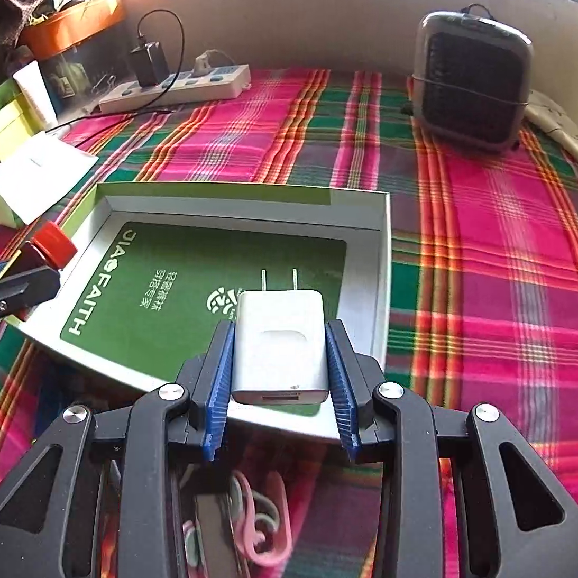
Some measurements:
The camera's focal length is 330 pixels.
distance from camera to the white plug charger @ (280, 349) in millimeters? 107 mm
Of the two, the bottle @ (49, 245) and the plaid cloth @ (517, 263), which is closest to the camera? The bottle
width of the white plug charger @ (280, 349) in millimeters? 31 mm
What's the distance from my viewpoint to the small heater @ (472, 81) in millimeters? 231 mm
